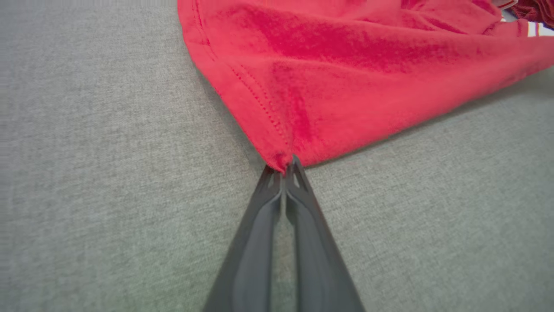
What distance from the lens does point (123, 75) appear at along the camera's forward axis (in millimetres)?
127

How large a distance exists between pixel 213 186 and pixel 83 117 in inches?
3.19

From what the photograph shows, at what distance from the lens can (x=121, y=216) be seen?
3.45 inches

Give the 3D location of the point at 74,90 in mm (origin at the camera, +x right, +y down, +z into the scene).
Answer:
(-117, -34, 117)

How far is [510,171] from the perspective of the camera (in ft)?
0.436

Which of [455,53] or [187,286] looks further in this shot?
[455,53]

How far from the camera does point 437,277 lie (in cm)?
9.7

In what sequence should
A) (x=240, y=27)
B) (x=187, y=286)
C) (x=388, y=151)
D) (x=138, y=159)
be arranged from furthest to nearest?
(x=240, y=27) → (x=388, y=151) → (x=138, y=159) → (x=187, y=286)

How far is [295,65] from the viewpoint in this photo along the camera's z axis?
5.11 inches

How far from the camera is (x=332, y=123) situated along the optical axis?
0.419 ft

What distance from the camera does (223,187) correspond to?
10.0 centimetres

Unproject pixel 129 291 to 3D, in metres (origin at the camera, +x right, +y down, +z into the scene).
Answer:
(-0.055, 0.053, 0.076)

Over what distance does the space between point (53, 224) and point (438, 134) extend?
0.694 ft

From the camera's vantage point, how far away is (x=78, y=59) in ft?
0.429

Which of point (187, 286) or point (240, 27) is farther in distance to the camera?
point (240, 27)

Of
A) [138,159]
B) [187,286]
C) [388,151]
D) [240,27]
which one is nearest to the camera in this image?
[187,286]

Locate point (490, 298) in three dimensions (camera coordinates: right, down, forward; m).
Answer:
(0.105, 0.074, 0.096)

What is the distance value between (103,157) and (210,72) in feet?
0.231

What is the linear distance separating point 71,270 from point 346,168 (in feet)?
0.419

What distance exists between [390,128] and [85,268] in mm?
164

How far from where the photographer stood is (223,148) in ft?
0.361

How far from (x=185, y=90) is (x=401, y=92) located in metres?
0.144
